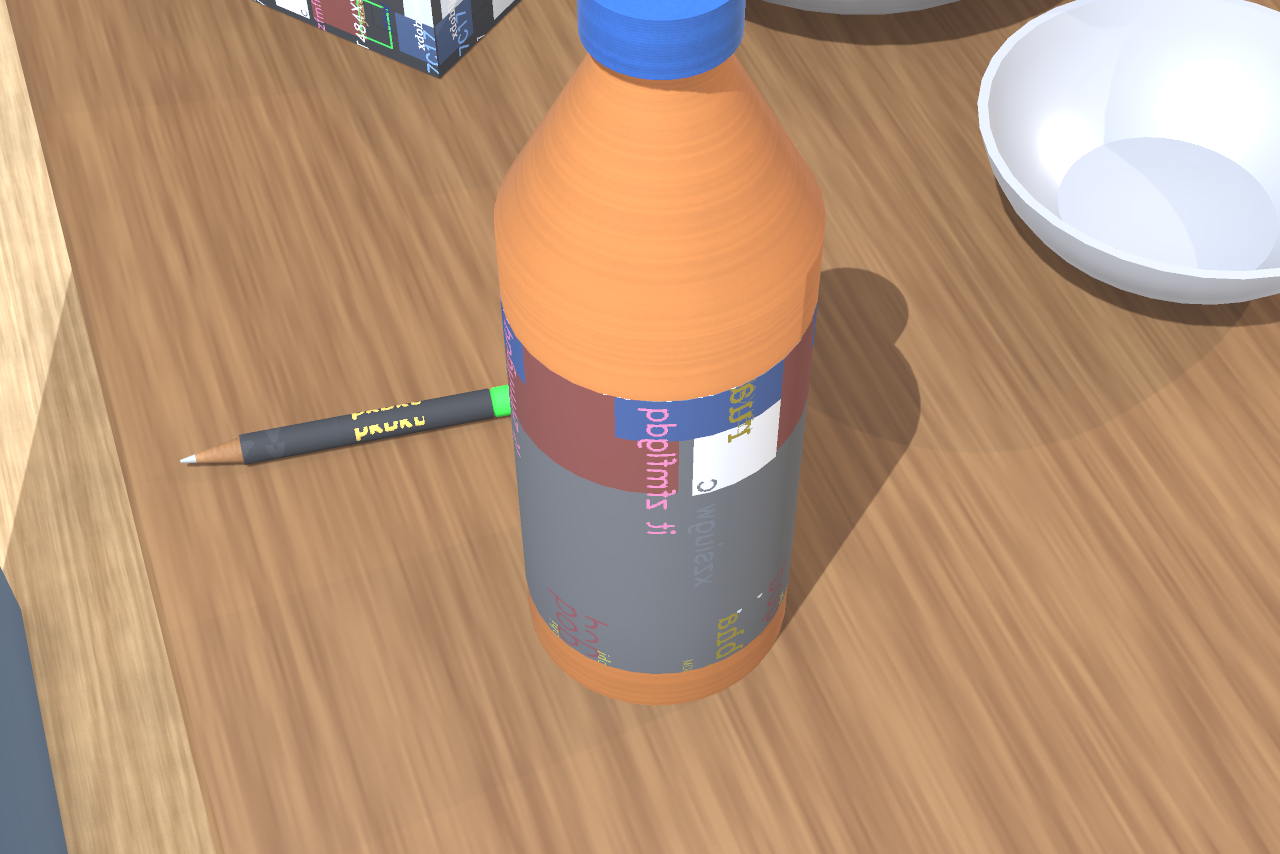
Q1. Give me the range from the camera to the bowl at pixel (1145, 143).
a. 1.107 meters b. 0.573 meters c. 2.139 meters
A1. b

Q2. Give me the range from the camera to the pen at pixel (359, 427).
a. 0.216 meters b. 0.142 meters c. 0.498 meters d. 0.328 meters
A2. c

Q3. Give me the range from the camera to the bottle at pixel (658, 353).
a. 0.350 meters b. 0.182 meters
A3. a

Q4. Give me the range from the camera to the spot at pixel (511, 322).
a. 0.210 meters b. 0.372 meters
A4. b

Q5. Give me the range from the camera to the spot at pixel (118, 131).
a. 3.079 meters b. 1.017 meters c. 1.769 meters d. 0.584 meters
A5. d

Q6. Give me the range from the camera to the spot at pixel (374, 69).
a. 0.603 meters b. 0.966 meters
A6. a

